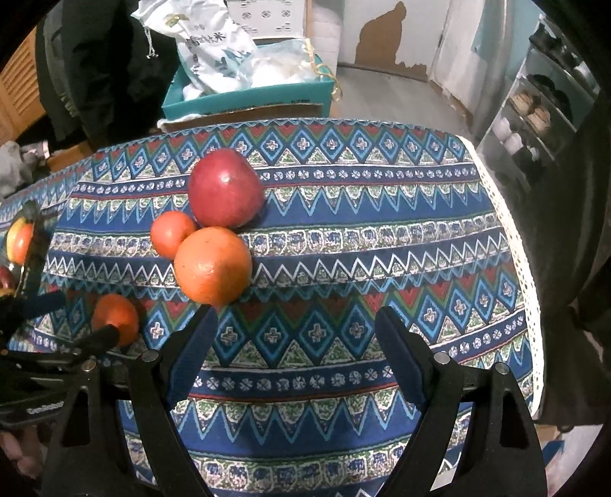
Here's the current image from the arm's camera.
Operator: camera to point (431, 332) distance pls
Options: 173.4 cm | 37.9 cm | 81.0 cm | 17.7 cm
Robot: 17.7 cm
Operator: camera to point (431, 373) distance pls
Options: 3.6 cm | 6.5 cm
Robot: 6.5 cm
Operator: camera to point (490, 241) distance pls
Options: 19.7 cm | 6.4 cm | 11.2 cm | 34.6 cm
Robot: 19.7 cm
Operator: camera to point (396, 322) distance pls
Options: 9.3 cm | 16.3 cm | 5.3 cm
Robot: 9.3 cm
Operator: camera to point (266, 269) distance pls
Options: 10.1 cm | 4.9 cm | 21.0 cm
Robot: 21.0 cm
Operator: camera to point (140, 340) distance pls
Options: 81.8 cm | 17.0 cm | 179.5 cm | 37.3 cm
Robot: 17.0 cm
